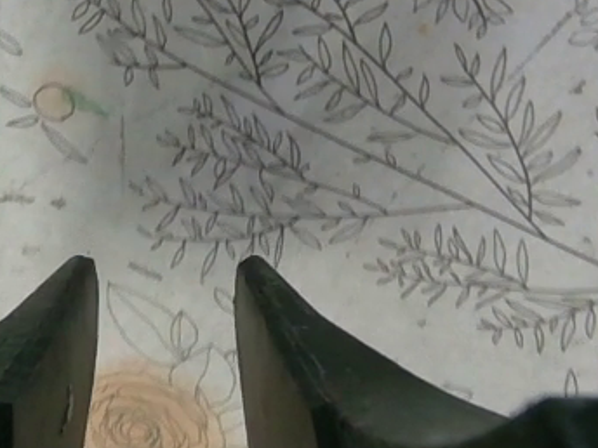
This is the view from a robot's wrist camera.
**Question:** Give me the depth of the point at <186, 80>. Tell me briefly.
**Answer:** I'd say 14.3cm.

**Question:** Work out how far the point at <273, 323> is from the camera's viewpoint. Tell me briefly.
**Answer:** The depth is 10.5cm.

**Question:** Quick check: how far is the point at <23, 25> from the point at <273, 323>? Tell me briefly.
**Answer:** Straight line: 7.9cm.

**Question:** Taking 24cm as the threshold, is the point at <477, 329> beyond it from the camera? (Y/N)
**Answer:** N

